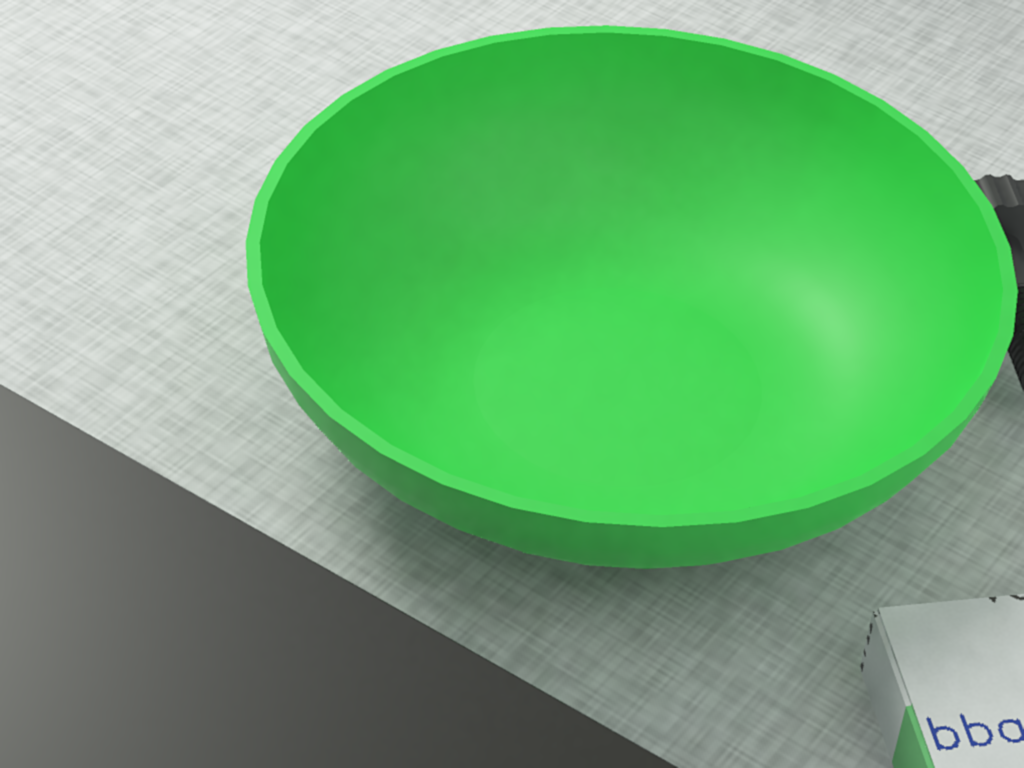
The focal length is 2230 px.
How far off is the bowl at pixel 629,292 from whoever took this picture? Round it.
Around 21 inches.
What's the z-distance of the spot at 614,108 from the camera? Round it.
That's 21 inches.
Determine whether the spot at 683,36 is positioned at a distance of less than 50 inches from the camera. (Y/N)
Y.
